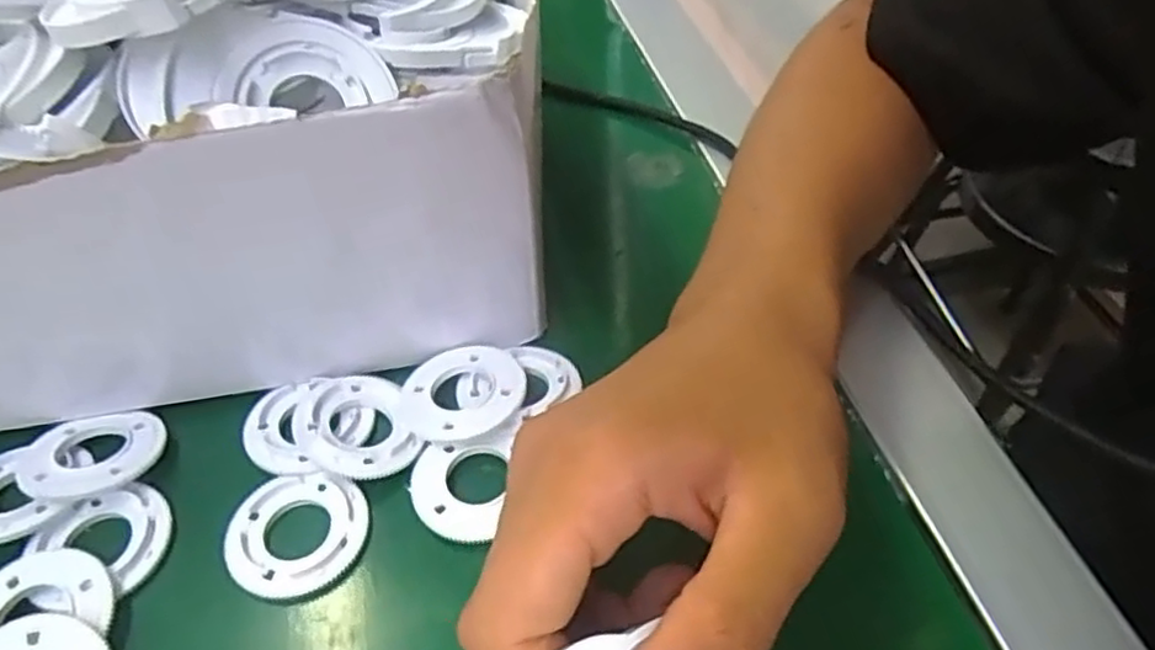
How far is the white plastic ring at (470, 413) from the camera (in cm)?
27.9
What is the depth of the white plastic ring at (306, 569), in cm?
25.0
